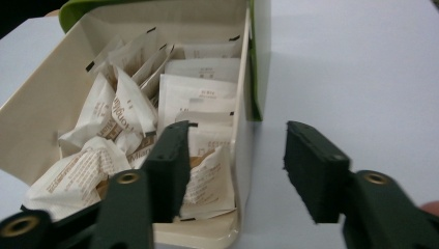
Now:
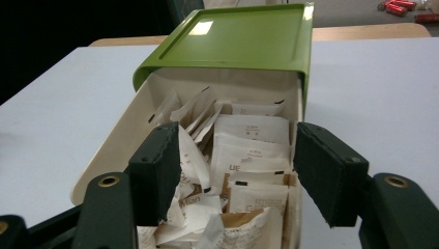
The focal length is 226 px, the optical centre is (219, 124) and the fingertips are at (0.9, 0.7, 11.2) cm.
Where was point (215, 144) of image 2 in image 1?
[162, 86]
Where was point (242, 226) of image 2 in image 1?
[193, 169]
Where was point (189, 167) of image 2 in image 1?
[131, 112]
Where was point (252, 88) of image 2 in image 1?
[203, 24]
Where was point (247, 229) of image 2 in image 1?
[196, 171]
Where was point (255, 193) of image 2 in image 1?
[207, 135]
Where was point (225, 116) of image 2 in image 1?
[177, 61]
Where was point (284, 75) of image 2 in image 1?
[237, 6]
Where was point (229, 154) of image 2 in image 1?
[178, 96]
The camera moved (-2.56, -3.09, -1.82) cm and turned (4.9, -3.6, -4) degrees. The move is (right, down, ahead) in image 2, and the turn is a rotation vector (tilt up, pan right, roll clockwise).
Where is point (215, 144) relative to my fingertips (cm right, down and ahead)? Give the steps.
Match in image 1: (162, 86)
Lens distortion: small
Without the rotation = (162, 86) rotated by (-4.9, 3.6, 4) degrees = (179, 103)
Parallax in y = 103 - 144 = -41 px
Pixels from centre = 103 - 124 = -21 px
Depth = (focal length * move down - pixels from centre * move ahead) / parallax = (226 * (-3.09) - (-21) * (-1.82)) / (-41) = (-698.34 - 38.22) / (-41) = -736.56 / (-41) = 18.0 cm
Right of the camera = (x - centre x) * depth / focal length = (215 - 219) * 18.0 / 226 = -0.3 cm
Down from the camera = (y - centre y) * depth / focal length = (144 - 124) * 18.0 / 226 = 1.6 cm
From the fingertips = (right, down, depth) - fingertips = (-0.3, 1.6, 18.0) - (0.9, 0.7, 11.2) = (-1.2, 0.9, 6.8) cm
Is that point where the fingertips would close? no
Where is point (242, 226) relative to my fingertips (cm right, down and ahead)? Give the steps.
Match in image 1: (193, 169)
Lens distortion: small
Without the rotation = (193, 169) rotated by (-4.9, 3.6, 4) degrees = (203, 188)
Parallax in x = 203 - 242 = -39 px
Pixels from centre = 203 - 219 = -16 px
Depth = (focal length * move right - pixels from centre * move ahead) / parallax = (226 * (-2.56) - (-16) * (-1.82)) / (-39) = (-578.56 - 29.12) / (-39) = -607.68 / (-39) = 15.6 cm
Right of the camera = (x - centre x) * depth / focal length = (242 - 219) * 15.6 / 226 = 1.6 cm
Down from the camera = (y - centre y) * depth / focal length = (226 - 124) * 15.6 / 226 = 7.0 cm
From the fingertips = (right, down, depth) - fingertips = (1.6, 7.0, 15.6) - (0.9, 0.7, 11.2) = (0.7, 6.3, 4.4) cm
Is that point where the fingertips would close? no
